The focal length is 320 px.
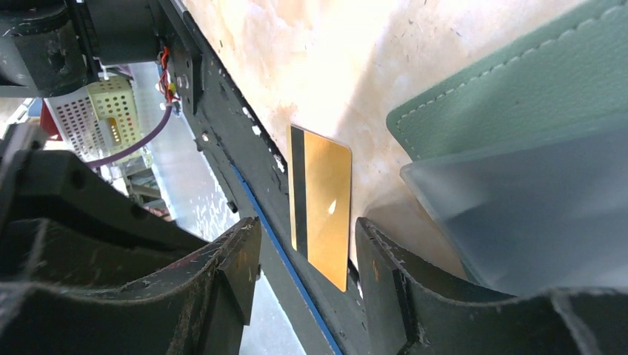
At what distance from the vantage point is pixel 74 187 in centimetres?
11.9

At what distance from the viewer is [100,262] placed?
11.9 centimetres

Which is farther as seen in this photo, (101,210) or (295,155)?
(295,155)

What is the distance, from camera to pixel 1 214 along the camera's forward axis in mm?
100

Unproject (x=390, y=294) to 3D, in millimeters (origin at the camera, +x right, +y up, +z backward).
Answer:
(21, -31, -87)

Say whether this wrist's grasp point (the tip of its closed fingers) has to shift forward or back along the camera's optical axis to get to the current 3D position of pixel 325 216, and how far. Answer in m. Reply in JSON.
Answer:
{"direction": "forward", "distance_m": 0.026}

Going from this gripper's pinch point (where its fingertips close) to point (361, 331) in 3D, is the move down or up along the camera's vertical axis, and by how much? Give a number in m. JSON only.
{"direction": "down", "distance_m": 0.064}

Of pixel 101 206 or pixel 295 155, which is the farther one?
pixel 295 155

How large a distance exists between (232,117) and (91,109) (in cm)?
59.8

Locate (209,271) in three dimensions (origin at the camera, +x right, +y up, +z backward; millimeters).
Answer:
(-27, -24, -84)

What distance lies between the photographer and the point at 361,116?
5.13 inches

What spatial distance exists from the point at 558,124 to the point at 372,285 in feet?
0.248

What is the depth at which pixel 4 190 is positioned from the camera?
0.344 ft

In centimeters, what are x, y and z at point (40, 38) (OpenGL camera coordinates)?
(-21.1, 10.9, -24.4)

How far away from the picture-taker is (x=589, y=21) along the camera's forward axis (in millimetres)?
49

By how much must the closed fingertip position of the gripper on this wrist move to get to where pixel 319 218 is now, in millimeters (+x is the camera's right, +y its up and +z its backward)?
(7, -1, -32)

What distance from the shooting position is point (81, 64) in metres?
0.280

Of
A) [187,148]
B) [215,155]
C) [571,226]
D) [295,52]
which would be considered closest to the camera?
[571,226]

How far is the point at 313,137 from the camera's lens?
0.534 feet

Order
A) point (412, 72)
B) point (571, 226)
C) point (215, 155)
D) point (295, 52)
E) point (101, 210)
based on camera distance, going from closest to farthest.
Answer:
point (571, 226), point (412, 72), point (101, 210), point (295, 52), point (215, 155)

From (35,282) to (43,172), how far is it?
0.128 feet

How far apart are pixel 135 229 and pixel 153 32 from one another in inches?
9.51

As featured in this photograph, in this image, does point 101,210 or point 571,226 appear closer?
point 571,226

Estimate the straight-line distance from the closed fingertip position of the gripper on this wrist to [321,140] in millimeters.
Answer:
42

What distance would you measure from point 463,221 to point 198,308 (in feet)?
0.216

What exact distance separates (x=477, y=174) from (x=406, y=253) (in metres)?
0.040

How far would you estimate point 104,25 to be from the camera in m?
0.279
